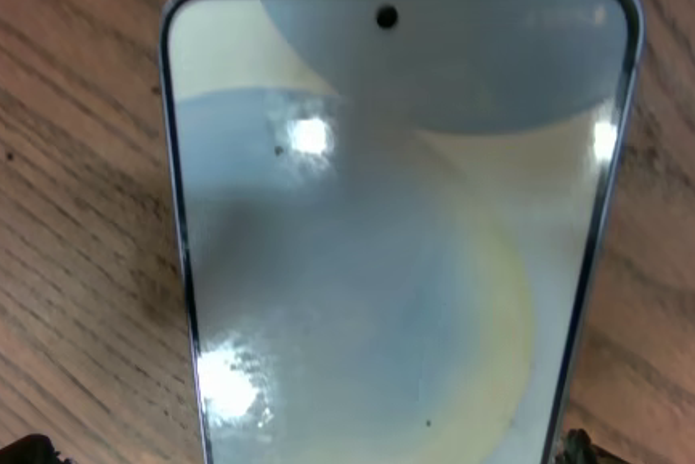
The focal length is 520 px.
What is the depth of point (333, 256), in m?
0.100
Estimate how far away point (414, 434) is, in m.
0.113
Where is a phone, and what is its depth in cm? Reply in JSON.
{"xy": [397, 121], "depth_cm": 8.9}
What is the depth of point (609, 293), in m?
0.106
